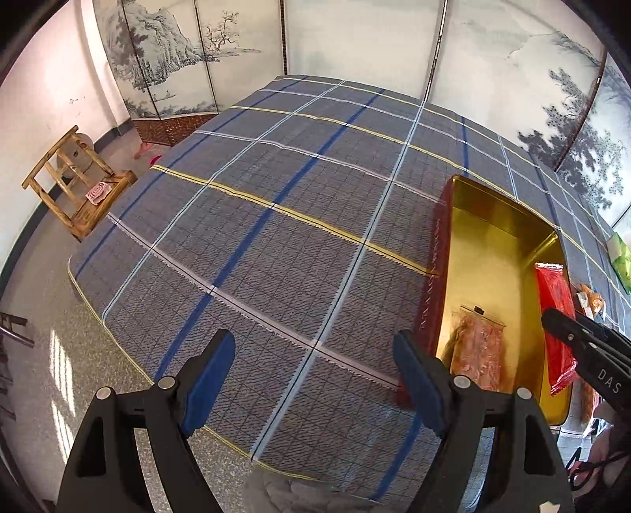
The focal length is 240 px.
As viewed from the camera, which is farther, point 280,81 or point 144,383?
point 280,81

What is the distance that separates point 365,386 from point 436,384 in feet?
0.358

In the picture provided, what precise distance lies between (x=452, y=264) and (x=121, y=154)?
2.554 m

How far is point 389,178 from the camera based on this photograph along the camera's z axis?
0.280 meters

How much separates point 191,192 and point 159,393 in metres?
0.270

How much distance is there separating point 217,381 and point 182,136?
1639 mm

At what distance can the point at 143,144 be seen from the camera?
142.6cm

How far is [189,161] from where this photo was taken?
30.5 centimetres

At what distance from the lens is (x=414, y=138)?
1.106 ft

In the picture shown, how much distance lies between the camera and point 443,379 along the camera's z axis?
0.231ft

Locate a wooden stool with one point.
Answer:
(74, 178)

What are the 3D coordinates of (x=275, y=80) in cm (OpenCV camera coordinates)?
(-10.5, -50.6, 50.7)

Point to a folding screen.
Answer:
[177, 59]

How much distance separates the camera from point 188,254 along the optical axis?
223mm

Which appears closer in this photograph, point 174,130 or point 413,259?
point 413,259

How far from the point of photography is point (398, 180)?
27.8 centimetres

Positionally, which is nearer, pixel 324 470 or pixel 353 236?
pixel 324 470

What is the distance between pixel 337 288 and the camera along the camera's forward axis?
0.207 m

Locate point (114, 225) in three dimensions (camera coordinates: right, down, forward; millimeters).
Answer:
(-275, -58, 248)
